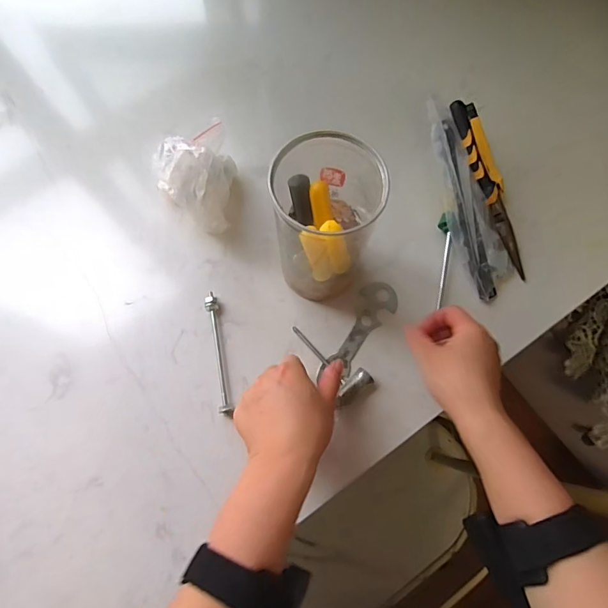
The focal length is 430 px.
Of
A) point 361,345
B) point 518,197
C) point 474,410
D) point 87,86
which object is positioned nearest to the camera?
point 474,410

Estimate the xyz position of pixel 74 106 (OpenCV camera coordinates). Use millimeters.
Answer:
(-699, -600, 1301)

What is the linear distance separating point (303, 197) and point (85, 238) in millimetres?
1076

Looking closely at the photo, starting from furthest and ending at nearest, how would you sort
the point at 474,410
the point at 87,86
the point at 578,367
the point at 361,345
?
the point at 87,86 → the point at 578,367 → the point at 361,345 → the point at 474,410

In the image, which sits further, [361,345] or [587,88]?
[587,88]

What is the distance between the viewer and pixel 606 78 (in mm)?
544

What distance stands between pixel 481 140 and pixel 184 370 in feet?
1.34

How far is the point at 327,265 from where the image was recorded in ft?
1.26

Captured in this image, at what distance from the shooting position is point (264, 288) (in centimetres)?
46.7

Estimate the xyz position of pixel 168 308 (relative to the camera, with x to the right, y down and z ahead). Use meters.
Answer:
(-0.145, 0.004, 0.459)

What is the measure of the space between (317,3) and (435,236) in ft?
1.15

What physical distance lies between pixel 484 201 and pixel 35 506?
537 mm

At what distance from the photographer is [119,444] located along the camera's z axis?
1.381ft

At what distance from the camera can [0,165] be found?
3.319ft

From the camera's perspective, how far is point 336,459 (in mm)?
414

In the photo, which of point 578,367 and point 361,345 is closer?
point 361,345

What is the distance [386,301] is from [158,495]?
29.9 cm

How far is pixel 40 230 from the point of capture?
44.49 inches

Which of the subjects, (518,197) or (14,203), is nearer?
(518,197)

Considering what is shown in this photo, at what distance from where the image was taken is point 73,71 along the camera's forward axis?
49.79 inches

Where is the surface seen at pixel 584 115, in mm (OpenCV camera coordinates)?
(350, -235, 534)

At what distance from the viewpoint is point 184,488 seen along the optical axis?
0.41 metres

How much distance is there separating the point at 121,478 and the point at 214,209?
0.28 metres
